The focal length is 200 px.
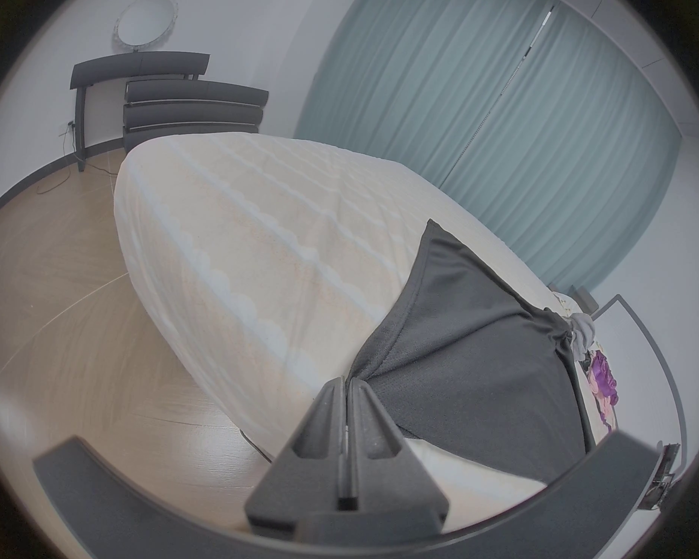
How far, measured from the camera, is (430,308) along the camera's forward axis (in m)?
0.186

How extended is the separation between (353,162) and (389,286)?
49.5cm

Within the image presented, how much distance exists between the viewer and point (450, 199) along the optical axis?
1058mm

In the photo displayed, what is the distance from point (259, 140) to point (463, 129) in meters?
1.562

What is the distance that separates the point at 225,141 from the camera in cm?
27.8

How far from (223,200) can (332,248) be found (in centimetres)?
12.8

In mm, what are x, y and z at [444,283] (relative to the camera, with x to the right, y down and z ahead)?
(120, 5, 233)

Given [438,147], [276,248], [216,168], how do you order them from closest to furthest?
[276,248] → [216,168] → [438,147]

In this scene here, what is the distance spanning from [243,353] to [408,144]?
182.8cm

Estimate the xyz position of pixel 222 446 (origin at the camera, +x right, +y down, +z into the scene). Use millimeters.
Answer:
(-263, 345, 277)

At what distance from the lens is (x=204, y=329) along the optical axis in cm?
12.7

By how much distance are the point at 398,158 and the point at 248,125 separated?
4.595ft

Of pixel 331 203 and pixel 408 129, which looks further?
pixel 408 129

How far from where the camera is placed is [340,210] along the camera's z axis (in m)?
0.260

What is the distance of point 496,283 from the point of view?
1.138 feet

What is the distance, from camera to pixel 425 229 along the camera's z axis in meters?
0.356

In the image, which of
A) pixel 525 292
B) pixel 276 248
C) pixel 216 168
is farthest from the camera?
pixel 525 292

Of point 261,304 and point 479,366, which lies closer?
point 261,304

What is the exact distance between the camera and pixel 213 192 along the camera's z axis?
0.179 m

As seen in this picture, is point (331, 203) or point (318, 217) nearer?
point (318, 217)

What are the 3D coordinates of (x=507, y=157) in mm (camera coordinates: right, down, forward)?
(1171, -914, 1061)

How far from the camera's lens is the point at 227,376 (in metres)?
0.134

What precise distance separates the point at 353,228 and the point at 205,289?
17.9 centimetres
